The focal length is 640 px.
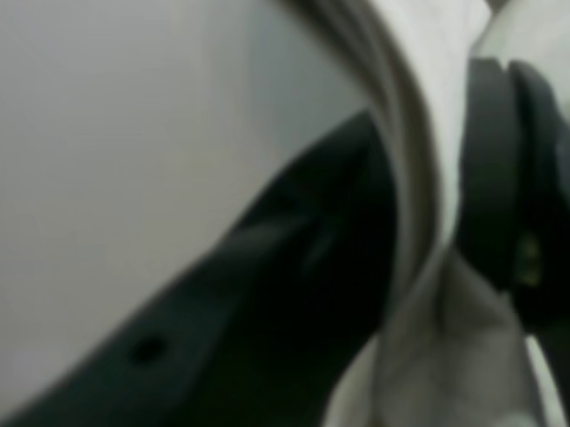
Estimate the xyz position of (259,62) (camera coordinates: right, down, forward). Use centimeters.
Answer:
(-0.5, -3.4, 14.9)

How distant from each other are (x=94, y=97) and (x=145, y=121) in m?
0.01

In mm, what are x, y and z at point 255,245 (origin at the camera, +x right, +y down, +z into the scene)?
(-3, 4, 80)

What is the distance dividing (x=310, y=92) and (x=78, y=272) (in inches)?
2.54

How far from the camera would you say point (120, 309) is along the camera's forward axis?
0.16 meters

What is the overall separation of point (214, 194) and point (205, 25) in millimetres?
38

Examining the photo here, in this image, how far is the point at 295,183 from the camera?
0.09 m

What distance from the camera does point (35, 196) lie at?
0.16 metres

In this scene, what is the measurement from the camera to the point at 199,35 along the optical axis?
0.15 m

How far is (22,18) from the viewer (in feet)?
0.48

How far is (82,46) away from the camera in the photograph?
0.15 meters

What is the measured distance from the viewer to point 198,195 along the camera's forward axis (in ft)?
0.51

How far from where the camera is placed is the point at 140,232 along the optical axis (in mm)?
157

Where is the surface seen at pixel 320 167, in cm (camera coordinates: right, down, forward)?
(0.5, -0.7, 9.5)

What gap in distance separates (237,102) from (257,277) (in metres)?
0.08

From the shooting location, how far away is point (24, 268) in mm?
160

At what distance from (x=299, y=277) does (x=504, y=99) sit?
45 mm
